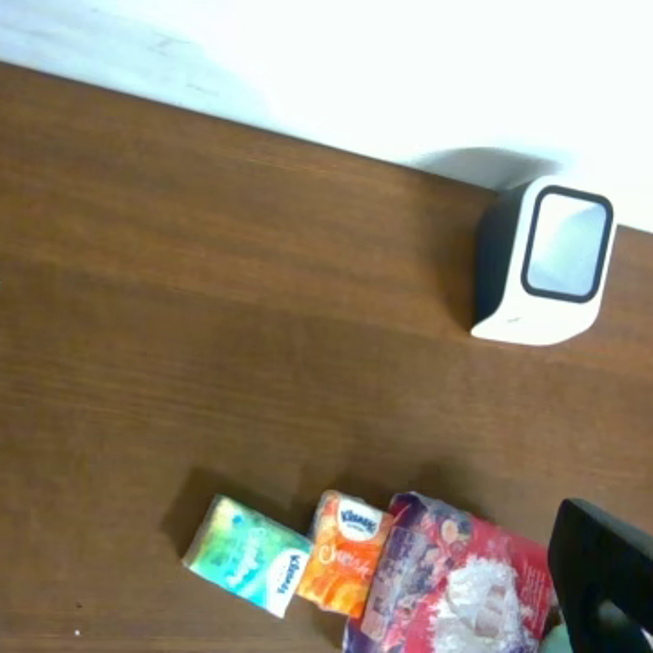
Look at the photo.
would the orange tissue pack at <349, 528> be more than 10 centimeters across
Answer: no
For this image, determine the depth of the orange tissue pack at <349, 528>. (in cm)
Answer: It's about 42.2 centimeters away.
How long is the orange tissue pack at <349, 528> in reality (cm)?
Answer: It measures roughly 7.7 centimeters.
